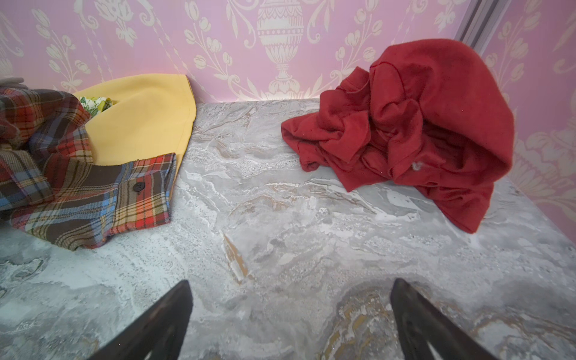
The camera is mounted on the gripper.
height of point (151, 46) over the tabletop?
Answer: 9.1 cm
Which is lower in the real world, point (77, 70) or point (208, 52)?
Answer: point (77, 70)
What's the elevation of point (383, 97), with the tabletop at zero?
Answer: 9.4 cm
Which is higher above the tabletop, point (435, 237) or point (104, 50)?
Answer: point (104, 50)
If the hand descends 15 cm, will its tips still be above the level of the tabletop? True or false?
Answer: false
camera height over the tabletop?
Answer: 18.6 cm
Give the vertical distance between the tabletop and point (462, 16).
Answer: 11.2 cm
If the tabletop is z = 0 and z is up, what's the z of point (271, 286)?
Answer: 0.0 cm
